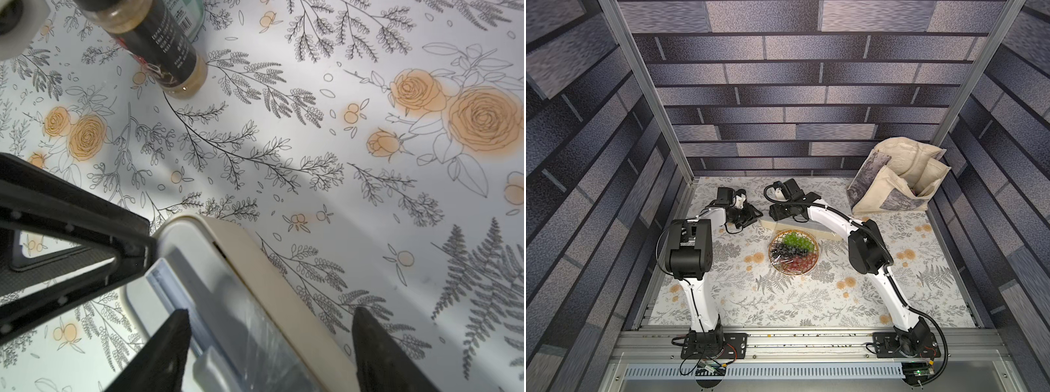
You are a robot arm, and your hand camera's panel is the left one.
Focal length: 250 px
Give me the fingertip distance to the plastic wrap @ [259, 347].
About 0.010 m.
